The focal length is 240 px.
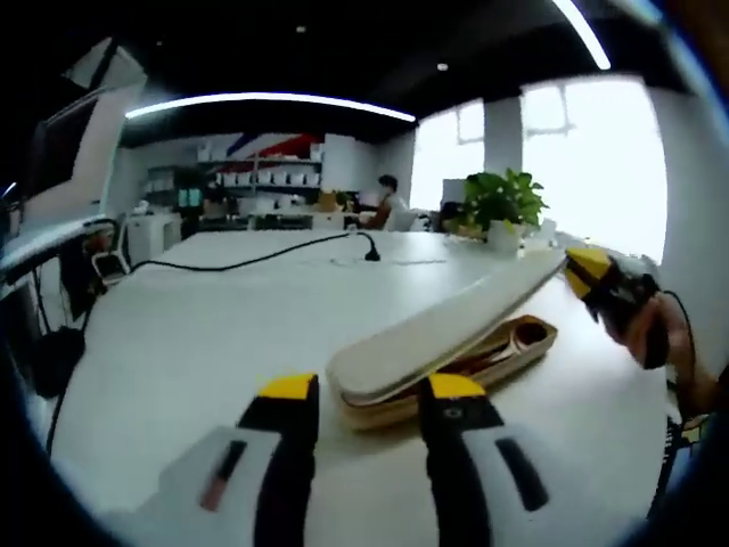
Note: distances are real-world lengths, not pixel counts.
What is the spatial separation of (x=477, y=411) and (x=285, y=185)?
16.037ft

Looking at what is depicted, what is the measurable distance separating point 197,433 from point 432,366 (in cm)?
13.7

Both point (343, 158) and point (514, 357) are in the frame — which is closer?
point (514, 357)

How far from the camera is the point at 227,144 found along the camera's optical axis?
365.5 cm

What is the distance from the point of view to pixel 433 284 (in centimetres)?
40.3

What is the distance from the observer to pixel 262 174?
4.05 metres

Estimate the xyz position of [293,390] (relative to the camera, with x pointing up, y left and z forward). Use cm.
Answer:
(-5.0, 3.3, 8.7)

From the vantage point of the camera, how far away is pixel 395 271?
46.4 cm

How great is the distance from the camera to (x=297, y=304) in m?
0.28

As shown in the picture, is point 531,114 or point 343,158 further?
point 343,158

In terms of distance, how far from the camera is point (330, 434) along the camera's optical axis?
0.364ft

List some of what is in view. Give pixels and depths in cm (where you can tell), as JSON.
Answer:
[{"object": "potted plant", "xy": [501, 205], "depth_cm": 84.1}, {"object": "lid", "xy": [450, 325]}, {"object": "black cable", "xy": [262, 256]}, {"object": "cutlery case", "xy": [501, 356], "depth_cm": 17.7}, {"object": "white counter", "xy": [171, 342]}]

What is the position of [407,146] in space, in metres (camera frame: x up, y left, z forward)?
(2.411, -0.697, 4.175)

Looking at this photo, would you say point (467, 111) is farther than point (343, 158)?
No

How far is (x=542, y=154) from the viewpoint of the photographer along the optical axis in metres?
1.89

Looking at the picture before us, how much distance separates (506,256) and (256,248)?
0.81 m

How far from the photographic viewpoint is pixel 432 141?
140.08 inches

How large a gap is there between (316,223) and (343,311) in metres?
2.64
